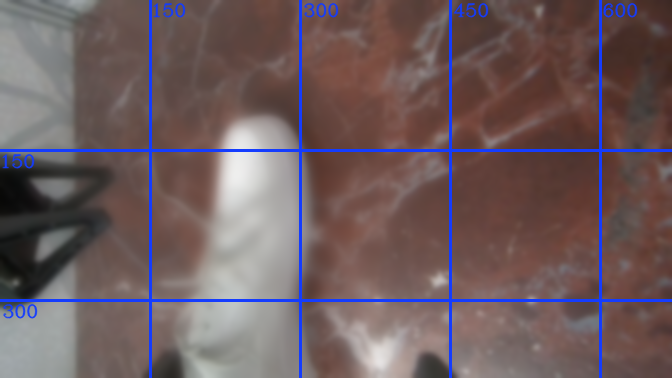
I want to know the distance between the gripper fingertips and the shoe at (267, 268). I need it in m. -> 0.168
